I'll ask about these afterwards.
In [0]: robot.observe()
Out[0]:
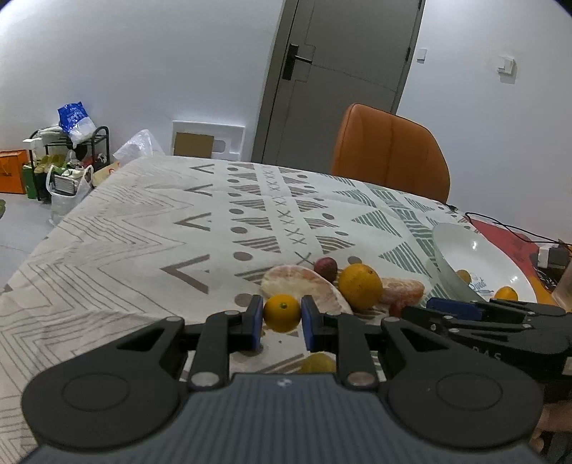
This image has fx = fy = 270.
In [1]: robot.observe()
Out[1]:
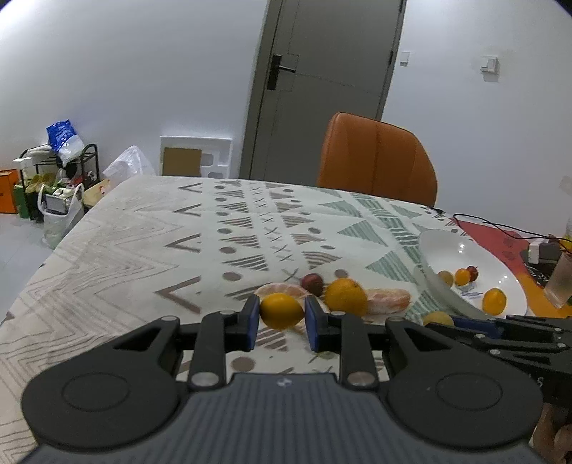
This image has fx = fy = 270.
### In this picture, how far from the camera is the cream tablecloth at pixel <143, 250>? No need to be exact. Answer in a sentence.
In this image, the depth of the cream tablecloth at pixel <143, 250> is roughly 27 cm.

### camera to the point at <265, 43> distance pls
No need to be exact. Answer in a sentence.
The photo places the point at <265, 43> at a depth of 126 cm.

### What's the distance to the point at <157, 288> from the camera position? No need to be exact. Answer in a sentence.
The point at <157, 288> sits 23 cm from the camera.

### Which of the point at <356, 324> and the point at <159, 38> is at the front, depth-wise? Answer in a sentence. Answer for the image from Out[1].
Checking the point at <356, 324> against the point at <159, 38>, the one with less depth is the point at <356, 324>.

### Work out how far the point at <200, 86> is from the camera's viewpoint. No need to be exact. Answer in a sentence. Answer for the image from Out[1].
Along the camera's viewing axis, the point at <200, 86> is 135 cm out.

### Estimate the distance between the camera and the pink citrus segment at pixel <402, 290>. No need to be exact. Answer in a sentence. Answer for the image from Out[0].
Looking through the camera, the pink citrus segment at pixel <402, 290> is about 24 cm away.

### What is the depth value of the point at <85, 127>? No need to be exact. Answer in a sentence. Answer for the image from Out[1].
The distance from the camera to the point at <85, 127> is 128 cm.

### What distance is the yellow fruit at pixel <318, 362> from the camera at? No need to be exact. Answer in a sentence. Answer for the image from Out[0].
The range from the camera to the yellow fruit at pixel <318, 362> is 16 cm.

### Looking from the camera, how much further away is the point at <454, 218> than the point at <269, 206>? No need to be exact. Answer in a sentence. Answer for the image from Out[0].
The depth of the point at <454, 218> exceeds that of the point at <269, 206> by 13 cm.

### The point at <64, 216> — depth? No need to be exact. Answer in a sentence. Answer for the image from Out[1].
The point at <64, 216> has a depth from the camera of 112 cm.

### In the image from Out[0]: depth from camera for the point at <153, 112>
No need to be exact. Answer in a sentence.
Measured from the camera, the point at <153, 112> is 139 cm away.

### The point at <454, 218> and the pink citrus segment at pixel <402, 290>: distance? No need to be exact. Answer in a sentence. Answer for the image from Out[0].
distance from the point at <454, 218> to the pink citrus segment at pixel <402, 290> is roughly 36 cm

